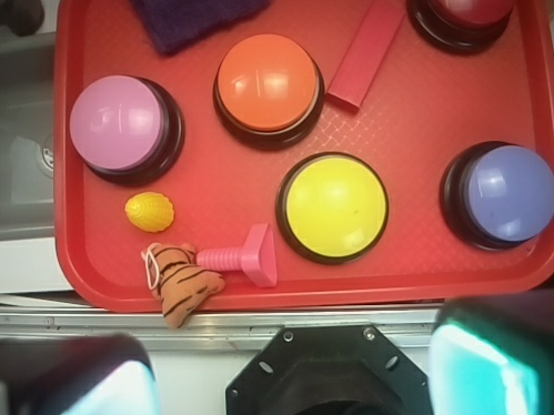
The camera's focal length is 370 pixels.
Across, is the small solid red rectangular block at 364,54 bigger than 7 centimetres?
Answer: No.
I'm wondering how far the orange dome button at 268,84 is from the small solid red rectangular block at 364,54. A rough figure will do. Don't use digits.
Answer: Nine centimetres.
